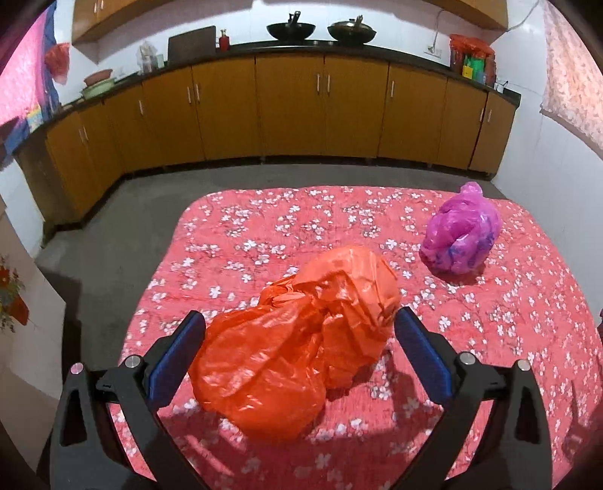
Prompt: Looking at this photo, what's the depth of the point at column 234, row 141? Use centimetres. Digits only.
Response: 131.4

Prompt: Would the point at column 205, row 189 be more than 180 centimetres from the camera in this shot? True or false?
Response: false

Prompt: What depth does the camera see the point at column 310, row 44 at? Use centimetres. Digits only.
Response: 99.5

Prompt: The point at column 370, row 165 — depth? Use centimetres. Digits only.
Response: 145.5

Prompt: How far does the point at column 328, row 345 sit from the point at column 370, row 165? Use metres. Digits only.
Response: 1.547

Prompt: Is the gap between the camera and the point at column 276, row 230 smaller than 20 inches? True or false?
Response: true

